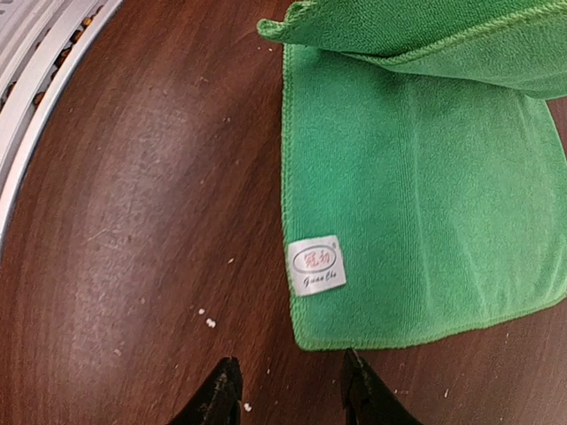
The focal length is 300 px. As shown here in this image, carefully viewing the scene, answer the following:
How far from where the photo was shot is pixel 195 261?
0.14 meters

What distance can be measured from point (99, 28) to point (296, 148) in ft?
0.48

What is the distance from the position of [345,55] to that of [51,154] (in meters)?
0.18

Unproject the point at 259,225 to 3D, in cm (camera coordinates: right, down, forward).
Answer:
(-1.4, 0.7, 14.5)

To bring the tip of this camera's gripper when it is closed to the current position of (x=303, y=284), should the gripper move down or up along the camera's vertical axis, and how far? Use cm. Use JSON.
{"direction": "up", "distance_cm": 1.9}

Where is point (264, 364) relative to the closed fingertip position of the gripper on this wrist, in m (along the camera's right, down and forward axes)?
(-0.013, 0.022, 0.045)

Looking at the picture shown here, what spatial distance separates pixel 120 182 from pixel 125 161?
0.036 feet

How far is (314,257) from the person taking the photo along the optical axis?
143 mm

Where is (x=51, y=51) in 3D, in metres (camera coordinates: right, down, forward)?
(-0.148, -0.099, 0.129)

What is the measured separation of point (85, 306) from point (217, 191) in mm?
90

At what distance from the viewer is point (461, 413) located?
0.16 metres

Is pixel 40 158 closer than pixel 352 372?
No

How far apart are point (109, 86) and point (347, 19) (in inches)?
5.01

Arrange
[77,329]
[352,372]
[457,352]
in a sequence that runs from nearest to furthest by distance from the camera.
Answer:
[352,372], [77,329], [457,352]

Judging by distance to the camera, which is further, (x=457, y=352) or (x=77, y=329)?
(x=457, y=352)

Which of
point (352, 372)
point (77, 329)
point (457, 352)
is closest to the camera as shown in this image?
point (352, 372)

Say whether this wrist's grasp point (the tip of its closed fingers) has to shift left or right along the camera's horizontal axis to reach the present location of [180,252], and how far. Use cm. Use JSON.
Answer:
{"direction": "left", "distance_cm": 5.2}

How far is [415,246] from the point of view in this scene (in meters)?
0.16

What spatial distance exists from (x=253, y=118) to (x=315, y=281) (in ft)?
0.29

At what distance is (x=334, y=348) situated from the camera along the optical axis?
14.4cm

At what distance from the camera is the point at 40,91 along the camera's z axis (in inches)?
4.94

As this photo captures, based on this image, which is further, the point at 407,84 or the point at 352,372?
the point at 407,84

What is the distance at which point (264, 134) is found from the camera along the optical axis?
0.497 feet

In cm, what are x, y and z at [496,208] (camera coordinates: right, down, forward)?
(15.0, -0.2, 18.0)

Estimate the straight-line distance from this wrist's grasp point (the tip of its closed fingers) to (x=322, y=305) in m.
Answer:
0.06

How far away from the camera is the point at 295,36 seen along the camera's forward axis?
115mm

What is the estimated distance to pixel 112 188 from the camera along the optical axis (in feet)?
0.43
